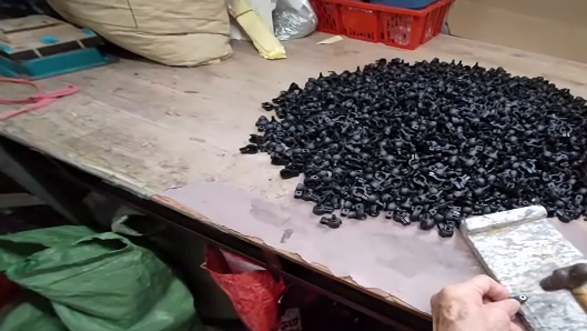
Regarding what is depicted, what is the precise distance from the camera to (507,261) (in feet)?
1.01

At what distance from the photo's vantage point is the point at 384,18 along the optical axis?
88.9cm

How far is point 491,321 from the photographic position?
0.21 meters

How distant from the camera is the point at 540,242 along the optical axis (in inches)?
12.80

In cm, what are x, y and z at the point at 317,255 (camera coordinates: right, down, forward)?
(2.4, 13.0, 37.4)

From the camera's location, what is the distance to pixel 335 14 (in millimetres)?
960

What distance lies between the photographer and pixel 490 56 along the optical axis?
833mm

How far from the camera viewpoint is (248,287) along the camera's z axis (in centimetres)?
51.4

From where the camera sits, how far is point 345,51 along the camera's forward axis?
0.89 metres

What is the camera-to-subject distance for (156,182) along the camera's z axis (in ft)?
1.74

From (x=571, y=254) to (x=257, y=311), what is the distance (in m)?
0.45

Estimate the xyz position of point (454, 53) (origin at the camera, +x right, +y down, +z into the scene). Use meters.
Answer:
(0.387, -0.355, 0.851)

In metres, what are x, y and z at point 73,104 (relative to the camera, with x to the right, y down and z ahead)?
(-0.348, -0.121, 0.749)
